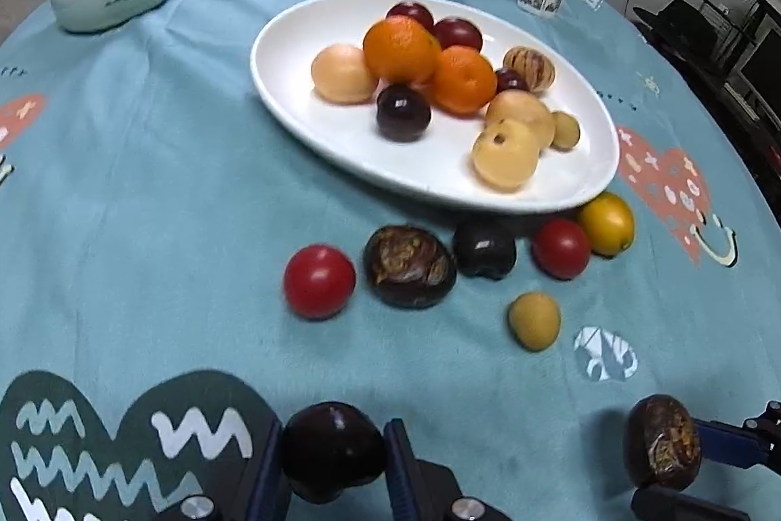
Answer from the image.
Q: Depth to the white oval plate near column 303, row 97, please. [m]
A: 0.233
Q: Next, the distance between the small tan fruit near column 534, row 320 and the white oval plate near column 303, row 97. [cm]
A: 18.7
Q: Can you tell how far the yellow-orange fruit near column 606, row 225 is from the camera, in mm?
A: 190
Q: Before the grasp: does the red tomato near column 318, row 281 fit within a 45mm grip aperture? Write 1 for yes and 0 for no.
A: 1
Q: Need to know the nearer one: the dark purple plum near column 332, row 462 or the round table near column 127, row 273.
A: dark purple plum
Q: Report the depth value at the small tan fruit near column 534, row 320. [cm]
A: 17.3
